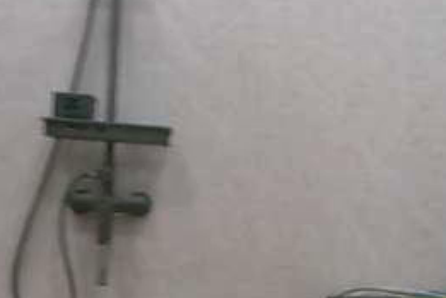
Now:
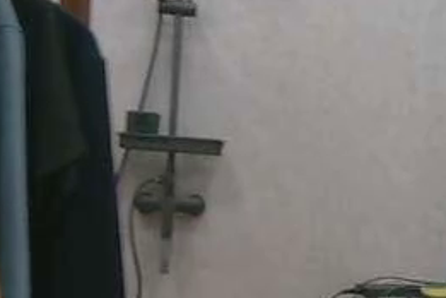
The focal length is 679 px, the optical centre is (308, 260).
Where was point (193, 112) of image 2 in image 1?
[136, 94]
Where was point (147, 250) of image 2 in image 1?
[82, 258]
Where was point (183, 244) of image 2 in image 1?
[125, 250]
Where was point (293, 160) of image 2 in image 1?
[254, 151]
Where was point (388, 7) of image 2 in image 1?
out of view
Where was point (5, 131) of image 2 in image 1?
out of view
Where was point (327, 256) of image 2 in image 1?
[295, 262]
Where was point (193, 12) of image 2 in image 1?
out of view
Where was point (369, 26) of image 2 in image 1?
out of view
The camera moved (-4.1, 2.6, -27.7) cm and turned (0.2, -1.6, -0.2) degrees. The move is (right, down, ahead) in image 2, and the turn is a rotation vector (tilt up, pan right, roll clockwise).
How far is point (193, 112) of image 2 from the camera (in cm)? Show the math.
Same point in image 1: (136, 94)
Lens distortion: small
With the camera's turn undone = (136, 94) rotated by (-0.2, 1.6, 0.2) degrees = (157, 97)
Parallax in x = 157 - 193 = -36 px
Pixels from centre = 157 - 308 = -151 px
Depth = (focal length * move right - pixels from centre * move ahead) / parallax = (679 * (-4.1) - (-151) * (-27.7)) / (-36) = (-2783.9 - 4182.7) / (-36) = -6966.6 / (-36) = 193.5 cm
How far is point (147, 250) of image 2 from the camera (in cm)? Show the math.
Same point in image 1: (82, 258)
Lens distortion: small
With the camera's turn undone = (82, 258) rotated by (-0.2, 1.6, 0.2) degrees = (103, 260)
Parallax in x = 103 - 147 = -44 px
Pixels from centre = 103 - 308 = -205 px
Depth = (focal length * move right - pixels from centre * move ahead) / parallax = (679 * (-4.1) - (-205) * (-27.7)) / (-44) = (-2783.9 - 5678.5) / (-44) = -8462.4 / (-44) = 192.3 cm
